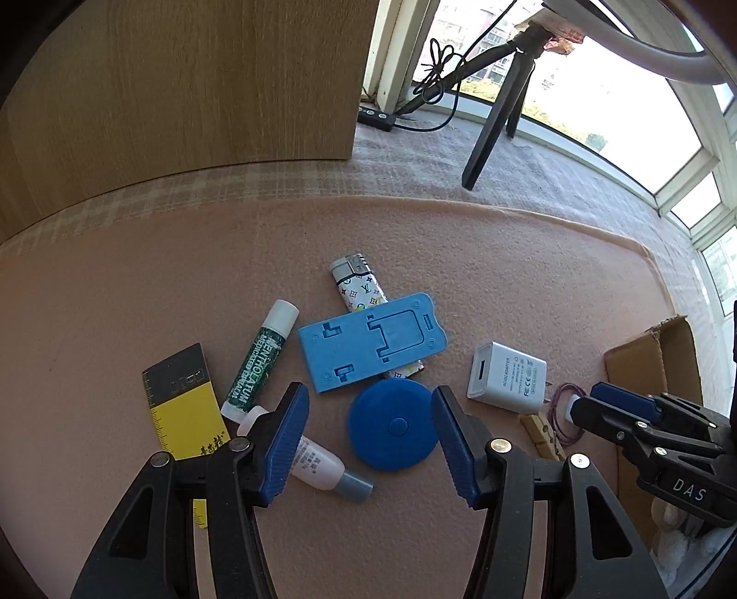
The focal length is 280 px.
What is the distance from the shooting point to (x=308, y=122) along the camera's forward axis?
18.7 centimetres

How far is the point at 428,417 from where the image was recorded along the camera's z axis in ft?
0.46

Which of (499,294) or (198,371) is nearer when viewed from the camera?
(198,371)

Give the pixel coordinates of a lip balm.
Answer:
[262,360]

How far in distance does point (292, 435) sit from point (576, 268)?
0.973 ft

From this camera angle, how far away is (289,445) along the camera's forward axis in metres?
0.09

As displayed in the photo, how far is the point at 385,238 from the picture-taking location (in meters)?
0.20

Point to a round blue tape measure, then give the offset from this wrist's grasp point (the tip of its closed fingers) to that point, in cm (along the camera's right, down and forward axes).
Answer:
(392, 428), offset (1.1, 2.3, 0.4)

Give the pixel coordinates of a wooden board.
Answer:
[184,82]

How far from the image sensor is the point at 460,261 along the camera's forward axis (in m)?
0.20

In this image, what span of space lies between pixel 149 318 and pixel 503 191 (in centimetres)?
33.6

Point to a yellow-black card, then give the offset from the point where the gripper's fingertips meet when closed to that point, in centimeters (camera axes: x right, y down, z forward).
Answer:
(184, 406), offset (-10.2, 1.6, -0.5)

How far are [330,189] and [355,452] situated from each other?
18.9cm

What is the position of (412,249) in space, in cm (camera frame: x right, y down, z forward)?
(3.0, -4.7, 19.8)

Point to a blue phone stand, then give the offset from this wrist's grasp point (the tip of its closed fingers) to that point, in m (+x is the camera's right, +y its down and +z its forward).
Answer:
[373, 346], offset (0.002, -0.018, 0.022)

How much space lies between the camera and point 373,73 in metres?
0.24

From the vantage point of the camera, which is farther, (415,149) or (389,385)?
(415,149)

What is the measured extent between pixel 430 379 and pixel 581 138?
0.58 meters

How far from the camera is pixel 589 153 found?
38.0 centimetres

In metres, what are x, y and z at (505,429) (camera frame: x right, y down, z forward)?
(0.089, 0.076, 0.161)

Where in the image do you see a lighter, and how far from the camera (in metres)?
(357, 281), 0.170 metres

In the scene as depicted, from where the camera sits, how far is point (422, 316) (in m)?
0.16

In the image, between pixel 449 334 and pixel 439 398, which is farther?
pixel 449 334
